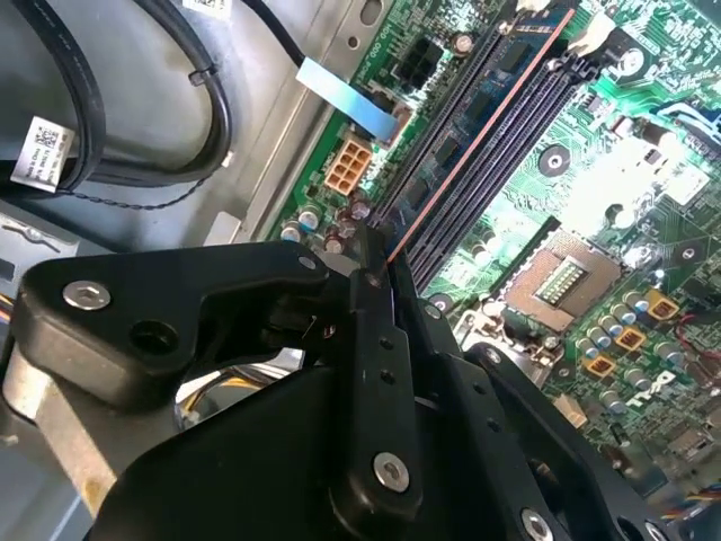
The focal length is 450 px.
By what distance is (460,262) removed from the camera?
18.8 centimetres

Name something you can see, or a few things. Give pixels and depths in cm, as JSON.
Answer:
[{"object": "thin dark ram stick", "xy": [448, 147], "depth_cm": 14.4}]

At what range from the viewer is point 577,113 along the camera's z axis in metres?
0.160

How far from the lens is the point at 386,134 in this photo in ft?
0.466

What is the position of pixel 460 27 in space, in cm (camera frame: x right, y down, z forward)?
(3.3, -7.9, 14.4)

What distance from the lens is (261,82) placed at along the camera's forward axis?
16.9 centimetres

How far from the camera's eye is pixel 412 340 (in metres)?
0.111

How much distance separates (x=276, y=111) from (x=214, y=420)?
0.136 meters

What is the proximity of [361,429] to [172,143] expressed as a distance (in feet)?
0.512

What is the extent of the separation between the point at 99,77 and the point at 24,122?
37 mm

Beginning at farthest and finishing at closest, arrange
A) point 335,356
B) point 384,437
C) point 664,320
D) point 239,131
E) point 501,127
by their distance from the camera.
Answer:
point 664,320
point 239,131
point 501,127
point 335,356
point 384,437

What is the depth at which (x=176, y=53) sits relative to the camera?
0.165 metres

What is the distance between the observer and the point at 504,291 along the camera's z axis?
19.2cm

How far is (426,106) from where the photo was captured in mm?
155

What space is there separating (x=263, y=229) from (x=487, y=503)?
0.147 meters

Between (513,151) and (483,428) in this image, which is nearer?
(483,428)

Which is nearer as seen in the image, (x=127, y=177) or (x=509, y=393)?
(x=509, y=393)

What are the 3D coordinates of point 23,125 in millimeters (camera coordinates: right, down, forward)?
(-133, -57, 174)
